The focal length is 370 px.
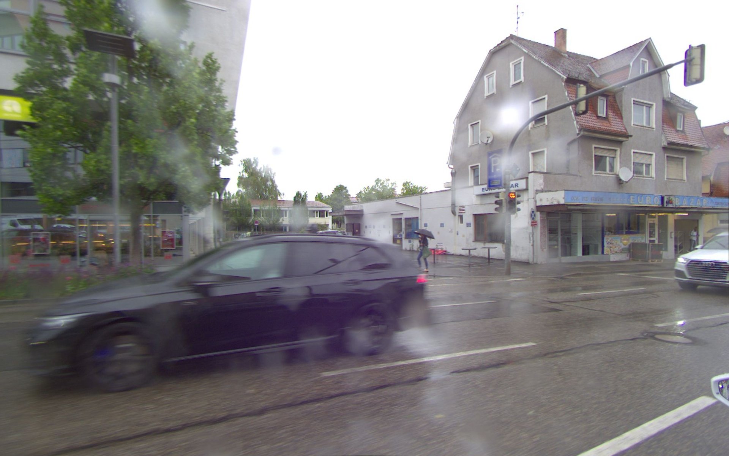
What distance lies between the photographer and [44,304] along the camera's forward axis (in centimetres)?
830

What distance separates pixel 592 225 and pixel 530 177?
538cm

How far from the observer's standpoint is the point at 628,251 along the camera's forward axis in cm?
2071

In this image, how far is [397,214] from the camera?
30093mm

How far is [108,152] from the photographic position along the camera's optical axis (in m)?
11.3

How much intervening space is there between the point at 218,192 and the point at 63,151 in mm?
4898

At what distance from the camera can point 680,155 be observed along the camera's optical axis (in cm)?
2373

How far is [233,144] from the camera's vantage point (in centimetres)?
1255

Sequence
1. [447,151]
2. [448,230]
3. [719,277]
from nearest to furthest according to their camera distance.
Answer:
[719,277] → [448,230] → [447,151]

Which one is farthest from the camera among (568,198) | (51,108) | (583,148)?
(583,148)

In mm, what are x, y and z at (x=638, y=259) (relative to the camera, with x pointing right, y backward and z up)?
(14636, -20159, -1484)

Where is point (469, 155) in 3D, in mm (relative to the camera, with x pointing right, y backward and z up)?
(7243, -26505, 5078)

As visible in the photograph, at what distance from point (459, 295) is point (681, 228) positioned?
52.3ft

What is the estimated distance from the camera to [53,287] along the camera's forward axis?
8.55 meters

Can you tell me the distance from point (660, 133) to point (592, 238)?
8.33 metres

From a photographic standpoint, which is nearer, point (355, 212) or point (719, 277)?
point (719, 277)

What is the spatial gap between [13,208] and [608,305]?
2153 centimetres

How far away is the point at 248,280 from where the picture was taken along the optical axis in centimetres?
405

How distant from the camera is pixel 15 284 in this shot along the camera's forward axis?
8.07 m

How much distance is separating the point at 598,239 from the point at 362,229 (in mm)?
20542

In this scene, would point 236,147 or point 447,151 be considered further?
point 447,151

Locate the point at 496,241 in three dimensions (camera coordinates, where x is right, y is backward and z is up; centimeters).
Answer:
(705, -2036, -56)

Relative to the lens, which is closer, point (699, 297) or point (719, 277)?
point (699, 297)
